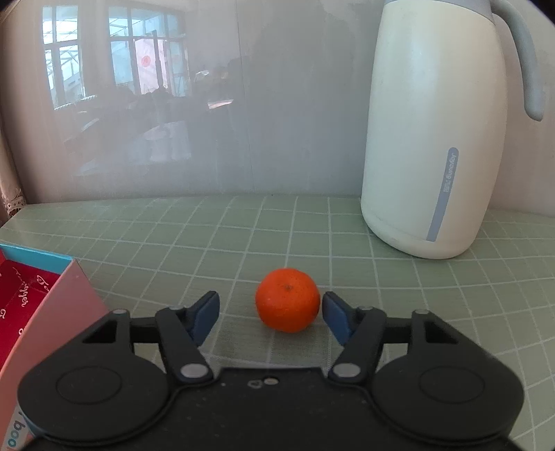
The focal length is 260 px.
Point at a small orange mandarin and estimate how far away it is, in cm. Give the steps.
Location: (287, 300)
Edge pixels: (275, 330), (299, 270)
Size in the image = sqrt((299 - 275)^2 + (330 - 270)^2) = 65 px
Physical size: about 3.8 cm
Distance = focal length * physical size / size in the image = 260 * 3.8 / 65 = 15.2 cm
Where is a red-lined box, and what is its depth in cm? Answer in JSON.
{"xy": [59, 312], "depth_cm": 11.9}
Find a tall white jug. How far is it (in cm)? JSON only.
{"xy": [430, 138], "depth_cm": 14.7}
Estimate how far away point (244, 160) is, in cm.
31.7
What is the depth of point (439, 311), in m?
0.155
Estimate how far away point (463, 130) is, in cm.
13.2
